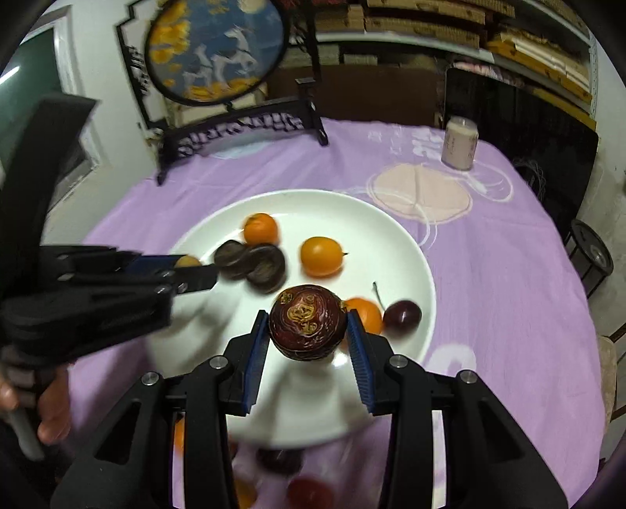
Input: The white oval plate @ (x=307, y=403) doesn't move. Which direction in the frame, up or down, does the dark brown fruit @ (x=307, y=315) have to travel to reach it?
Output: Down.
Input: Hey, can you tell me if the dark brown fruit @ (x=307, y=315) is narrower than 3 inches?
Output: Yep.
